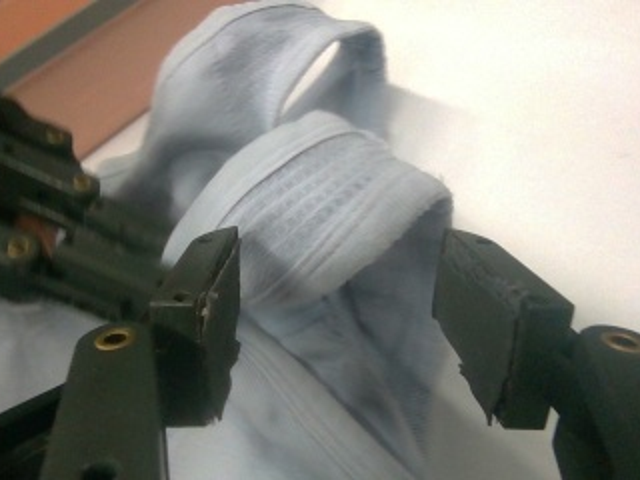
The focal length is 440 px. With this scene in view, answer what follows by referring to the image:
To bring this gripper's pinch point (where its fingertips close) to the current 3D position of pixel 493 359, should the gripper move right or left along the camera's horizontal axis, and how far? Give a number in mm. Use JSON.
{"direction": "right", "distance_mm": 29}

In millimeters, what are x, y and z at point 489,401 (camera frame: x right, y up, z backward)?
(31, -30, -81)

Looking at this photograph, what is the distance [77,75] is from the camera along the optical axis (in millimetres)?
290

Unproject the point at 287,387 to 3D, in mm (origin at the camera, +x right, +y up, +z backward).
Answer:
(-12, -52, -154)

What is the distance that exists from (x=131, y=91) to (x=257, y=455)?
0.28 metres

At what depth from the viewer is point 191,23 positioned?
0.33m

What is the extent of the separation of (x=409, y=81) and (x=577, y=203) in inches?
5.19

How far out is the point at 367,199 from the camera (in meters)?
0.11

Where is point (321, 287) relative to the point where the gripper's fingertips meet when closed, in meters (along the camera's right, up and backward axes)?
(-0.002, -0.004, -0.002)

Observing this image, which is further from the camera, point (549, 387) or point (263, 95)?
point (263, 95)

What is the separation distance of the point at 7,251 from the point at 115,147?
241 millimetres

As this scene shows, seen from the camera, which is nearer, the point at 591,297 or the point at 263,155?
the point at 263,155

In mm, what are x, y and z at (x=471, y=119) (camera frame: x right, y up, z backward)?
(84, 68, -249)

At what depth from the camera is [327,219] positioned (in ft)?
0.36

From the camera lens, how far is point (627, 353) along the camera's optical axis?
6.5 centimetres

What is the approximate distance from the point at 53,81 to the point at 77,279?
22.9 centimetres

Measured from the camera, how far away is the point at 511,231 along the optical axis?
0.20m

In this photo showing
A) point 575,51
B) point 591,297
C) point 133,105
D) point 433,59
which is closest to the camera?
point 591,297

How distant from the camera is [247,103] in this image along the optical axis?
0.18 meters

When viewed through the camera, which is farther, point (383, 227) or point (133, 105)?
point (133, 105)

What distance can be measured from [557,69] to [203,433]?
268 mm

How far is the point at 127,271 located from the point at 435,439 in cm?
12.4

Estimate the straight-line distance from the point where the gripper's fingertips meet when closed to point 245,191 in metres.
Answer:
0.03

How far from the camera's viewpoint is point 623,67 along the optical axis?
244 mm

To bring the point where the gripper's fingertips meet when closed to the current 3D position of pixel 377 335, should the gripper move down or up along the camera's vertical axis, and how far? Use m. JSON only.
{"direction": "down", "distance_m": 0.030}

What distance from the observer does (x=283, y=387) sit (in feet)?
0.51

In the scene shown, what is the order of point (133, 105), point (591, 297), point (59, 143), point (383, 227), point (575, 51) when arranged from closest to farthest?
1. point (383, 227)
2. point (59, 143)
3. point (591, 297)
4. point (575, 51)
5. point (133, 105)
